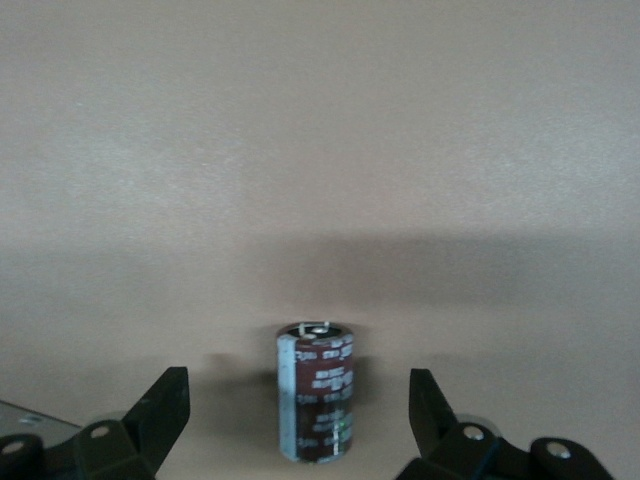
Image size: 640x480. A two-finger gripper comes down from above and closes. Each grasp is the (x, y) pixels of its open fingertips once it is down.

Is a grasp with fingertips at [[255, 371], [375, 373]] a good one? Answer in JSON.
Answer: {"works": true}

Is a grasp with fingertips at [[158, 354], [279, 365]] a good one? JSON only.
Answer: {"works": false, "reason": "finger_hits_object"}

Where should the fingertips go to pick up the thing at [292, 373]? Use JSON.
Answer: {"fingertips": [[255, 380], [376, 376]]}

